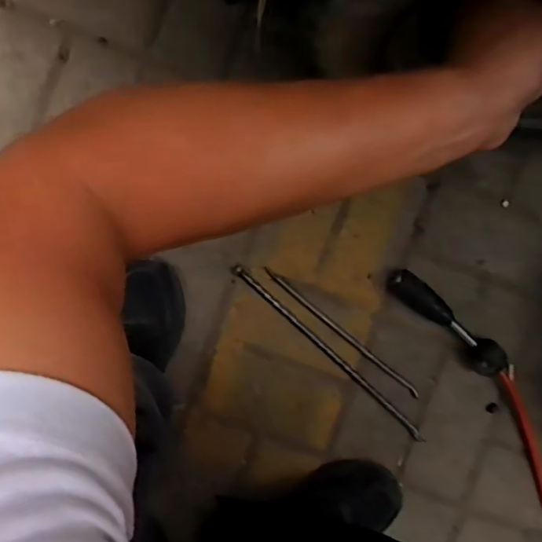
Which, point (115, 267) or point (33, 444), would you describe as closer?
point (33, 444)

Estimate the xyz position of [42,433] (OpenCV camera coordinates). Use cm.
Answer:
(-6.7, 4.8, 15.8)

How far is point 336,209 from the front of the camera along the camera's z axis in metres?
0.68

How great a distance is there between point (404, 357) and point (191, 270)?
296mm

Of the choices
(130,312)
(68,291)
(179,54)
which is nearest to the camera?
(68,291)

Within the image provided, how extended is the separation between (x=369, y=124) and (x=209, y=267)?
1.450ft

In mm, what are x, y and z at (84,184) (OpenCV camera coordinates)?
(-80, -37, 229)

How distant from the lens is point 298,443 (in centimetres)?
70.1

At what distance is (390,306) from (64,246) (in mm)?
530

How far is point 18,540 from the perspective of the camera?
0.14 metres

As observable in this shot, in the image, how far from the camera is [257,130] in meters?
0.26

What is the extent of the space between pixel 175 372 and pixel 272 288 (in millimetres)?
162

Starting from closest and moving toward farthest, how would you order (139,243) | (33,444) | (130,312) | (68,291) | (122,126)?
1. (33,444)
2. (68,291)
3. (122,126)
4. (139,243)
5. (130,312)

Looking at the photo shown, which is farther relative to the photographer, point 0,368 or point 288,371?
point 288,371

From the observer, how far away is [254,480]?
70.2 cm

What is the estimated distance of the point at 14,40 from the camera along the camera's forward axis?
26.20 inches

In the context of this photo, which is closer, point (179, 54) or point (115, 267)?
point (115, 267)

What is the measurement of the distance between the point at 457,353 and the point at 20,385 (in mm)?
595

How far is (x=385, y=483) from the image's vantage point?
65.9cm

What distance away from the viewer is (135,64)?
68.0cm

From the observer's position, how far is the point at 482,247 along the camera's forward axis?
0.66 meters

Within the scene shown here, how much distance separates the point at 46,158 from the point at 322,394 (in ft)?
1.74

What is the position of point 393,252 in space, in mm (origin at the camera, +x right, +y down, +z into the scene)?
(157, -24, 693)
